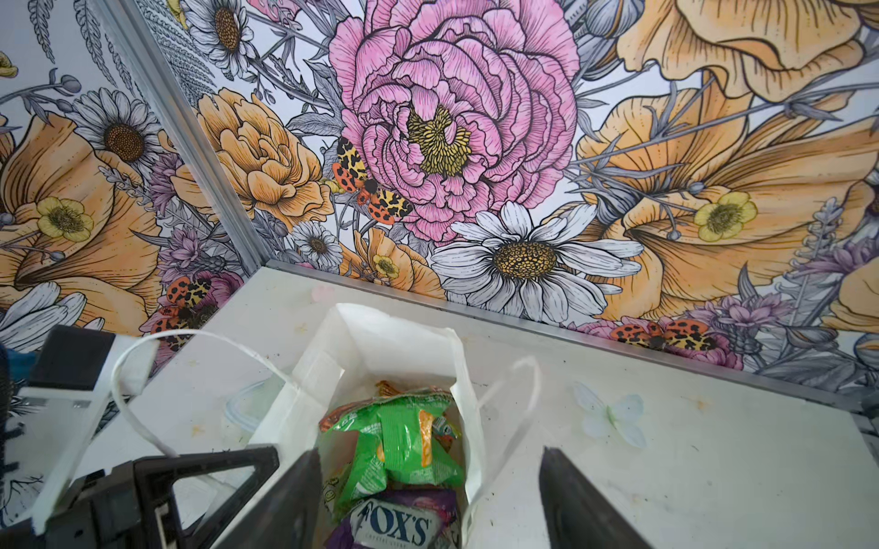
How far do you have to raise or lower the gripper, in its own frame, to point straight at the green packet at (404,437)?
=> 5.2 in down
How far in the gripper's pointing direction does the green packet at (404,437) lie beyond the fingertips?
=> 4.7 in
